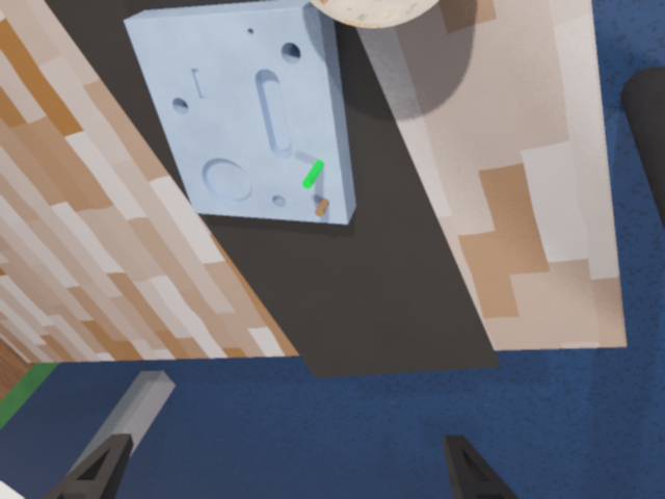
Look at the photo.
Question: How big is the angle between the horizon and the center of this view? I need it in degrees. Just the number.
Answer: 46

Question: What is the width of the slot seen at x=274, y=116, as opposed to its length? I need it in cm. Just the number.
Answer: 2.0

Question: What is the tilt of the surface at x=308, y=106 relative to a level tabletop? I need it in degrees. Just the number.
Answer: 0

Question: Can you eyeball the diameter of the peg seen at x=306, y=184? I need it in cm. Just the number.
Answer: 0.8

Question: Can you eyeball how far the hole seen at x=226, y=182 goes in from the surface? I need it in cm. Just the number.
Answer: 0.7

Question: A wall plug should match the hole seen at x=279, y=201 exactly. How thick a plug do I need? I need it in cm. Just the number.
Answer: 1.3

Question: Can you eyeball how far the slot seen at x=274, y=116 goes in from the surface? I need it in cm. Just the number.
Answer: 1.2

